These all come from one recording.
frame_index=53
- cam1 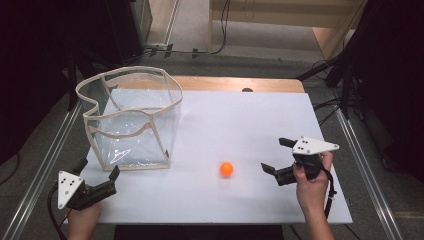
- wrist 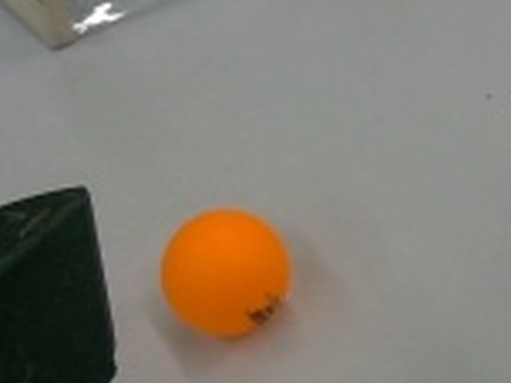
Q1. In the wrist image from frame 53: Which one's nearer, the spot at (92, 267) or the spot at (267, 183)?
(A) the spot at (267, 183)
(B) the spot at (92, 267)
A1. (B)

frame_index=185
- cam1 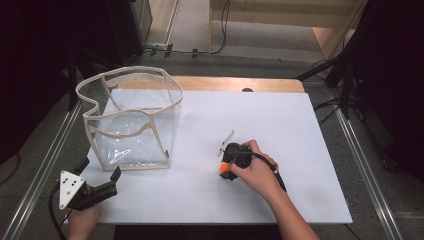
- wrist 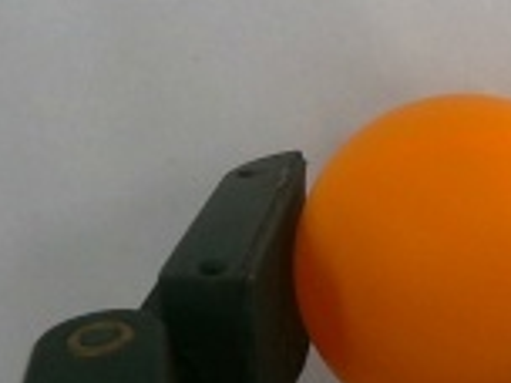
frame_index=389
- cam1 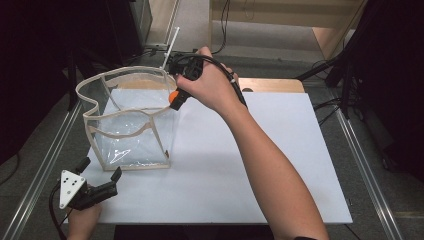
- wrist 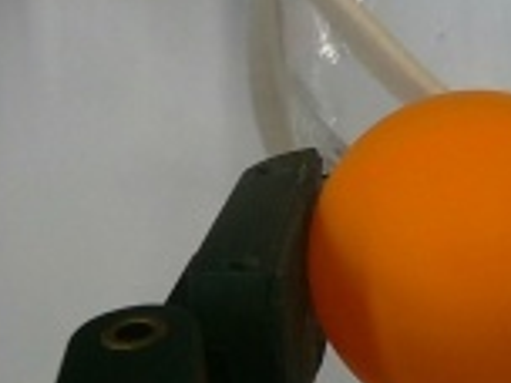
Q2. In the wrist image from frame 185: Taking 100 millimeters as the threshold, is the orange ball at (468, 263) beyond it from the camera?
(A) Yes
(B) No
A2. (B)

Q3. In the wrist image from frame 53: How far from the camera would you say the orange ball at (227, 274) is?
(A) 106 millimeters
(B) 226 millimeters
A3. (B)

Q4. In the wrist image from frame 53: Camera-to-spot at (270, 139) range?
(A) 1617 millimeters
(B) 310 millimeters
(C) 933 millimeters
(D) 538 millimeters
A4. (B)

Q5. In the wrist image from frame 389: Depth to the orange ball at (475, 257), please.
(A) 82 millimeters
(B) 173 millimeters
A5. (A)

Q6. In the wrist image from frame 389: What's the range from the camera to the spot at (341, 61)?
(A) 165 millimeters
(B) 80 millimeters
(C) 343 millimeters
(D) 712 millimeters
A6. (C)

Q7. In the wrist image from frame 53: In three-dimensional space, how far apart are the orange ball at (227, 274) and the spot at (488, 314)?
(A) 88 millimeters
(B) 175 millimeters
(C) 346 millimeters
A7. (A)

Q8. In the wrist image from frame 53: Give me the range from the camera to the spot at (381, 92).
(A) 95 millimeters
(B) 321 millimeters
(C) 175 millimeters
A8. (B)

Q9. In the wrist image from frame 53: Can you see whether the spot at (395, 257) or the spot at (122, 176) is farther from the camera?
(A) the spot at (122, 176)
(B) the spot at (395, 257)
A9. (A)

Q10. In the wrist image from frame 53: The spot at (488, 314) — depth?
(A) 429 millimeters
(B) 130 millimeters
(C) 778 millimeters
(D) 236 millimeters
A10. (D)

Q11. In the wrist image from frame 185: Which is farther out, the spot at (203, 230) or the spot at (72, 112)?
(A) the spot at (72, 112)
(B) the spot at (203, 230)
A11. (A)

